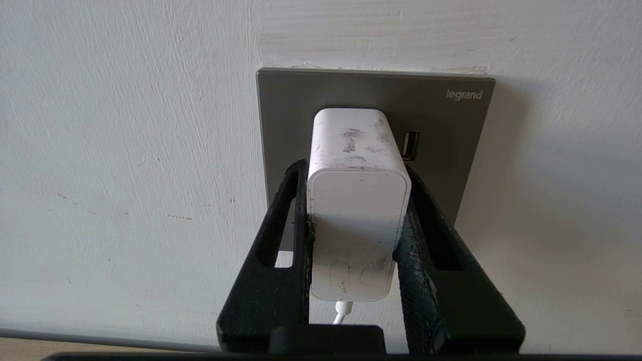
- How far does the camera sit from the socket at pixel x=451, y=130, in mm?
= 132
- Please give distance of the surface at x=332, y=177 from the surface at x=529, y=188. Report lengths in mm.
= 117
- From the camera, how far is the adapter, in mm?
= 96
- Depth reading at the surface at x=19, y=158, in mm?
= 163
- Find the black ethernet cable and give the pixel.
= No black ethernet cable in view
